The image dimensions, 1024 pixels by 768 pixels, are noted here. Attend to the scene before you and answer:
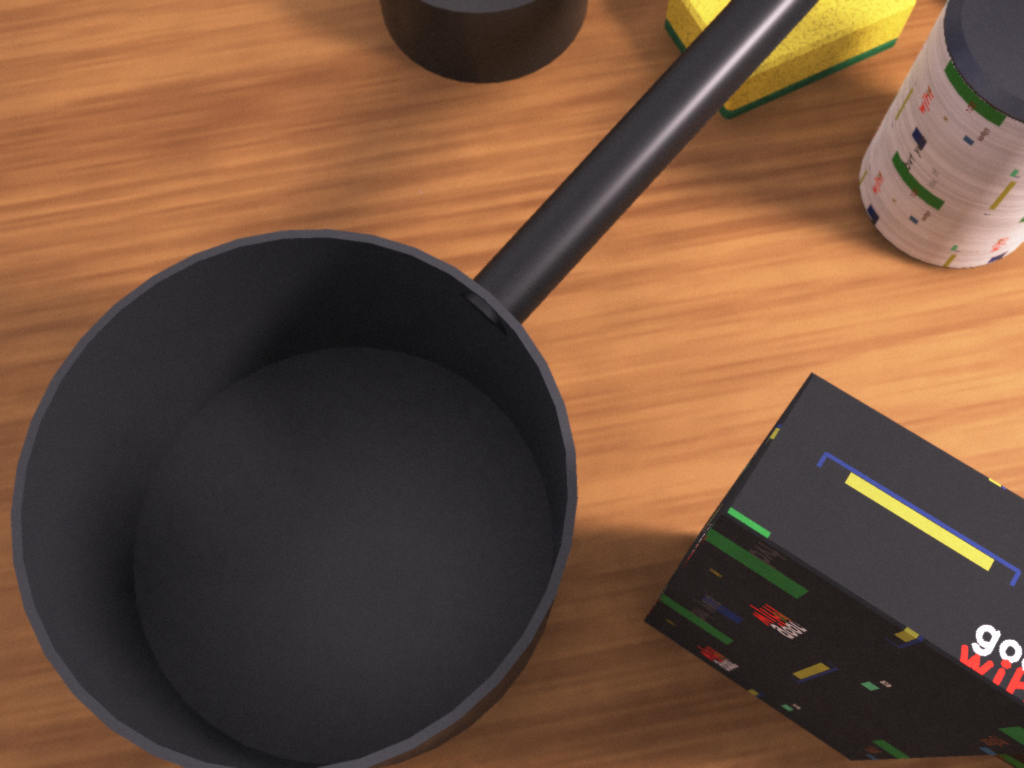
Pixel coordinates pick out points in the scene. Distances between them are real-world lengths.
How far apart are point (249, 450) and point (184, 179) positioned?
0.129 m

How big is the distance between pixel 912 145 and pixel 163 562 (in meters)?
0.320

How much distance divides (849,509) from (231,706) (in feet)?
0.824

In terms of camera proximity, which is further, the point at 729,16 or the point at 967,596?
the point at 729,16

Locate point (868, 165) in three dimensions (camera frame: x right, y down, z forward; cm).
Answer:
(14.6, -9.0, 45.0)

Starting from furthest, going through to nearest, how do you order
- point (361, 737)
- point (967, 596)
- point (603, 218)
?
point (361, 737) → point (603, 218) → point (967, 596)

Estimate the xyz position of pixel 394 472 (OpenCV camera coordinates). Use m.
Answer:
(-0.045, 0.034, 0.424)

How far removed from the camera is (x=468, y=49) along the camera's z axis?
465 millimetres

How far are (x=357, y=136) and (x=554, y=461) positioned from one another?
7.56 inches

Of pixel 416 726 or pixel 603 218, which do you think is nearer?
pixel 603 218

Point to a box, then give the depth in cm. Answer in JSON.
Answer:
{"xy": [862, 587], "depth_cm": 23.3}

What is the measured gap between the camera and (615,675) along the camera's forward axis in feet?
1.317

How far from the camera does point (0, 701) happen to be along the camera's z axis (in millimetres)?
402

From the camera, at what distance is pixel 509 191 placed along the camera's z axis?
0.469 metres

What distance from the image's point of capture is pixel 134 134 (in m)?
0.482

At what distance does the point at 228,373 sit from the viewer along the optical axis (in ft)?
1.405

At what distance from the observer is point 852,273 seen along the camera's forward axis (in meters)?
0.454

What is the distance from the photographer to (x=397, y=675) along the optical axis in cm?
39.9
